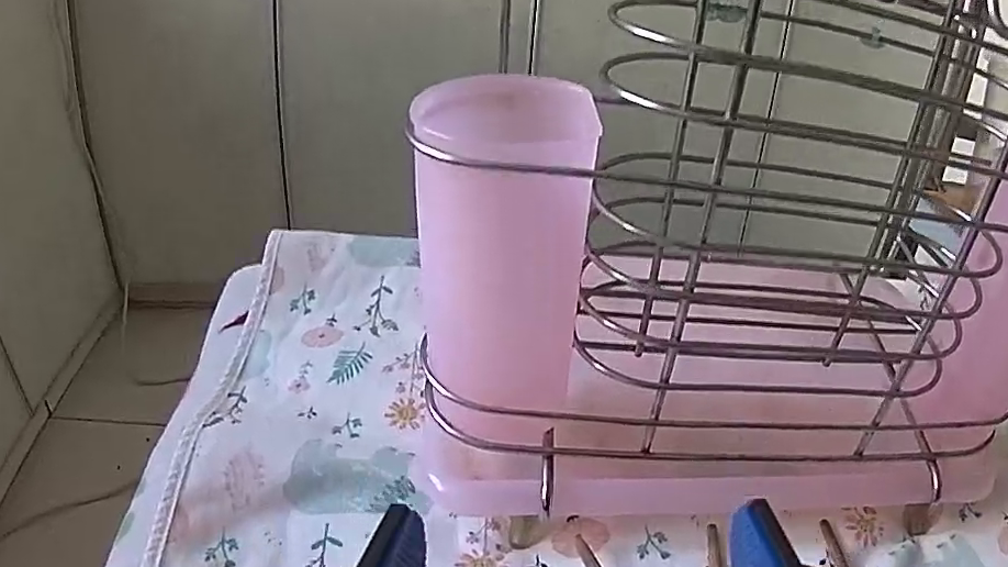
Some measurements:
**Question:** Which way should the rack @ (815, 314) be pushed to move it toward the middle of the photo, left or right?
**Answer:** left

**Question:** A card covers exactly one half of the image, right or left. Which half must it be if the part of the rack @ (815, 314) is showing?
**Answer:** left

